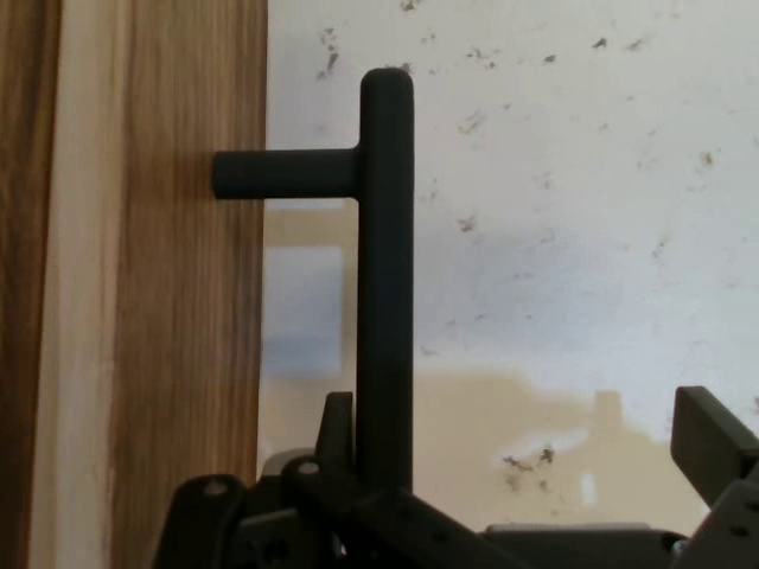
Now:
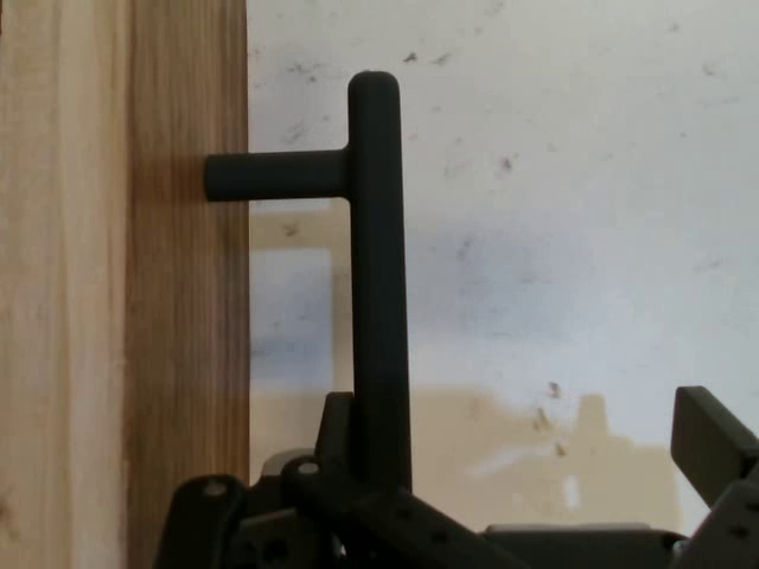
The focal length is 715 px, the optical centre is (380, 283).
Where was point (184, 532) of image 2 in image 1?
on the gripper
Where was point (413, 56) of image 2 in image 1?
[604, 41]
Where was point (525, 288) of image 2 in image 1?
[728, 294]
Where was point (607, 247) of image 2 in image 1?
out of view
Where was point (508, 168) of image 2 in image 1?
[709, 164]
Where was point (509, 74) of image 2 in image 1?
[711, 62]
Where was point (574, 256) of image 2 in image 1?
out of view
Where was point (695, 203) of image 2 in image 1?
out of view
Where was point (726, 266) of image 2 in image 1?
out of view
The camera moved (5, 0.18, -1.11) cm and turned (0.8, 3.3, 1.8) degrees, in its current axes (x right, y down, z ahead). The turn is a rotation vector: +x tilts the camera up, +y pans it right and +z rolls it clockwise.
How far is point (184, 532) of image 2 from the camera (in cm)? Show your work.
Match in image 1: it moves with the camera, so can't triangulate
Estimated depth ≈ 10.7 cm
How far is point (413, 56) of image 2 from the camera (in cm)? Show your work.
Match in image 1: (604, 41)
Lens distortion: small
Without the rotation = (604, 41) rotated by (-0.8, -3.3, -1.8) degrees = (551, 50)
Shift in x = 551 - 413 = 138 px
Pixels from centre = 551 - 380 = 171 px
Depth = (focal length × move right - pixels from centre × move ahead) / shift = (715 × 5 - 171 × (-1.11)) / 138 = (3575 - (-189.81)) / 138 = 3764.81 / 138 = 27.3 cm
